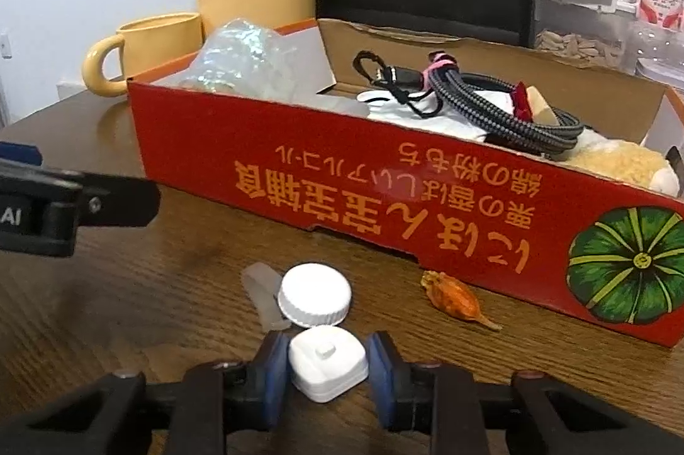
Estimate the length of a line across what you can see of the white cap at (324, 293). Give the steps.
Actual size ≈ 3.0 cm
Endpoints: (277, 297), (351, 291)
Apparent size = √((351 − 277)² + (297 − 291)²) = 74 px
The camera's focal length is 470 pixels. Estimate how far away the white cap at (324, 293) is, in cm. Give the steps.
Distance = focal length × actual size ÷ apparent size = 470 × 3.0 ÷ 74 = 19.1 cm
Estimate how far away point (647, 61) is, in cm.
41.3
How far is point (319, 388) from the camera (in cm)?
14.3
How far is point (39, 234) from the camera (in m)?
0.12
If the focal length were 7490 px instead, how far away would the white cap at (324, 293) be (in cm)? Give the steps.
Distance = focal length × actual size ÷ apparent size = 7490 × 3.0 ÷ 74 = 303.6 cm
